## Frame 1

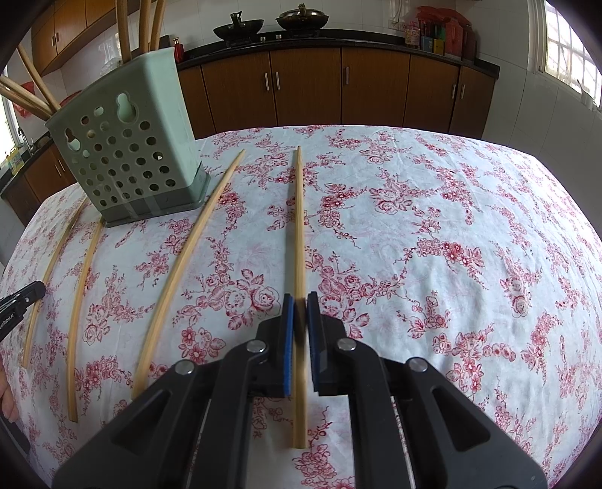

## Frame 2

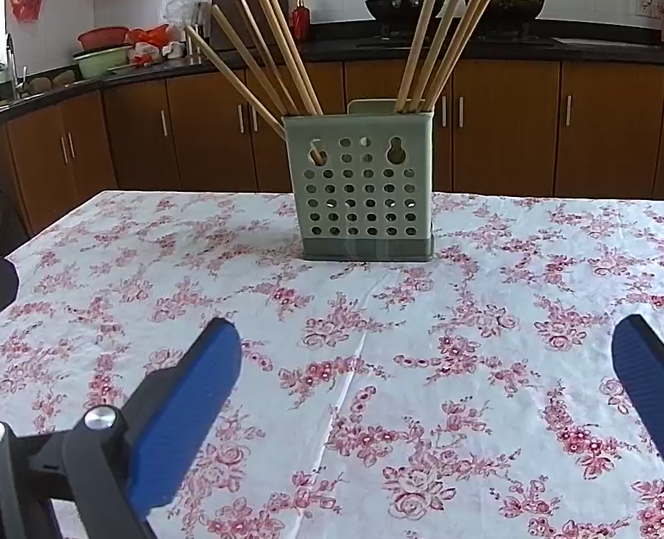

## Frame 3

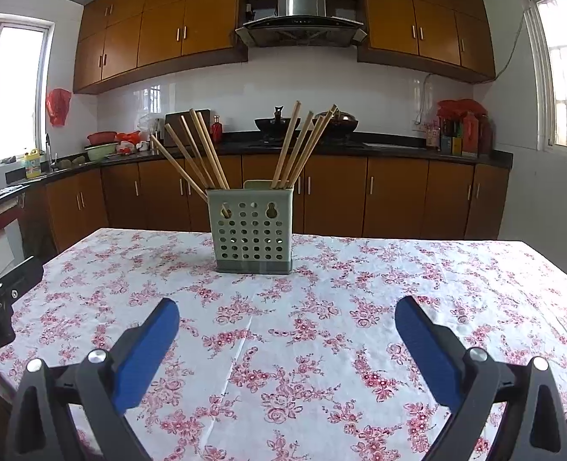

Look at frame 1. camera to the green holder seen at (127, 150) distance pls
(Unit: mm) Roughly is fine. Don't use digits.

One hundred thirty-seven millimetres.

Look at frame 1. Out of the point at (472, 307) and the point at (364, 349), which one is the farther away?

The point at (472, 307).

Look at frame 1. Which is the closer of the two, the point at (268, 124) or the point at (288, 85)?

The point at (288, 85).

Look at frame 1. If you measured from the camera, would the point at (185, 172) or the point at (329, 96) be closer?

The point at (185, 172).

